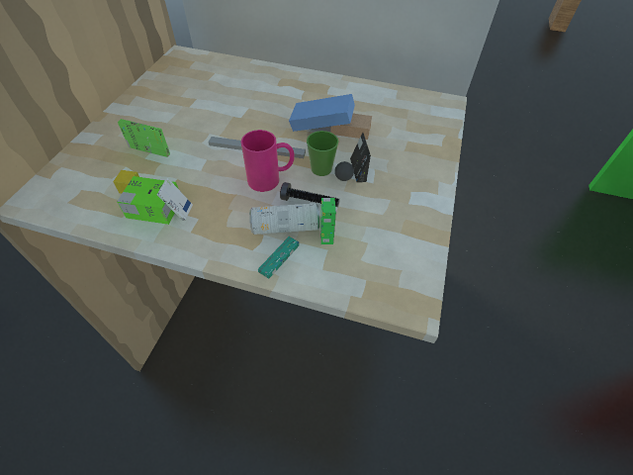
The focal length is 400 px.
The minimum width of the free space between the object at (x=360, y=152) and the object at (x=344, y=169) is 10 millimetres.
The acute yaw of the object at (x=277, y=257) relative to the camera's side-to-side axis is 55°.
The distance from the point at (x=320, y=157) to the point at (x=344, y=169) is 57 millimetres.
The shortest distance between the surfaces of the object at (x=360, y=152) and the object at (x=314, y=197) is 83 millimetres.
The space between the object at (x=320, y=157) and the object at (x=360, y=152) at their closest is 47 millimetres.
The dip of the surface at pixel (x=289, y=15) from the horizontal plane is 90°.
